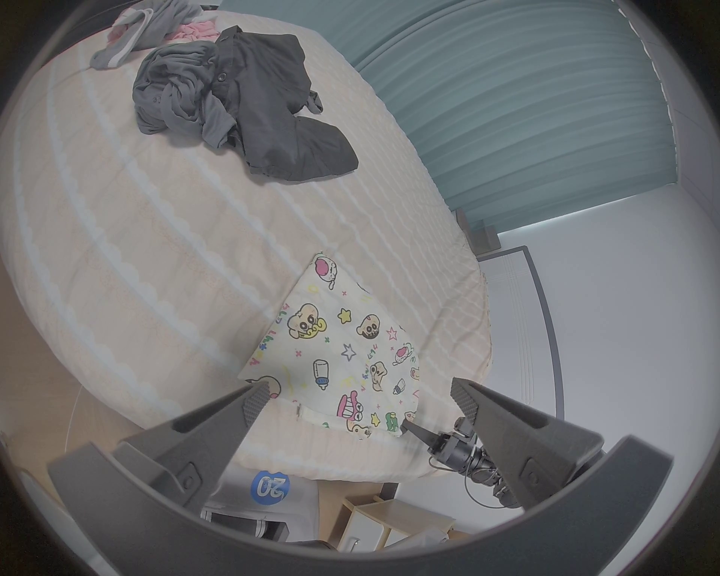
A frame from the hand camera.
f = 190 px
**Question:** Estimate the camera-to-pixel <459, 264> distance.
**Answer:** 93.1cm.

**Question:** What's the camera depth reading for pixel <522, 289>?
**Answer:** 105.5cm.

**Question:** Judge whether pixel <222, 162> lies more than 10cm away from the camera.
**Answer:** Yes.

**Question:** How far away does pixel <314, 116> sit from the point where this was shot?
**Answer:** 37.4cm.

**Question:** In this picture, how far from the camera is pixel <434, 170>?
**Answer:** 134.8cm.

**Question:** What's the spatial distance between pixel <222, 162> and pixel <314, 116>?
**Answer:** 30.5cm.

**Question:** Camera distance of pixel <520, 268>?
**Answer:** 115.6cm.

